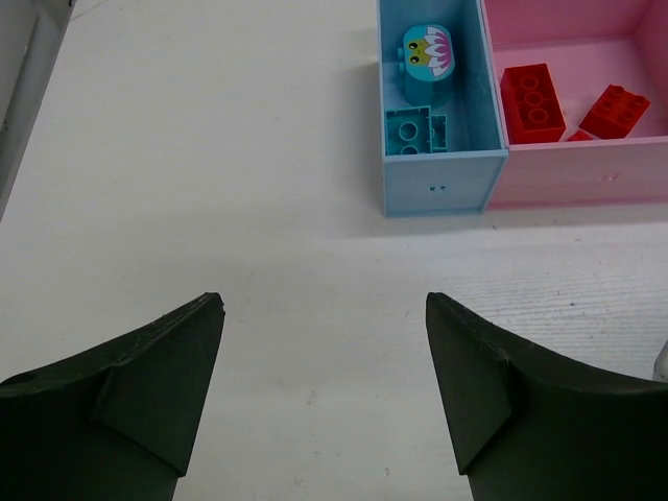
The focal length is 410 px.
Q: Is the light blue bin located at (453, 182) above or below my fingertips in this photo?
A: above
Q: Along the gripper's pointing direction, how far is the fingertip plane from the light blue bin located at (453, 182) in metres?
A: 0.124
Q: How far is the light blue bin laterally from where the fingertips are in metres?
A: right by 0.083
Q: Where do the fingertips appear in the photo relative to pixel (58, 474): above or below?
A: above
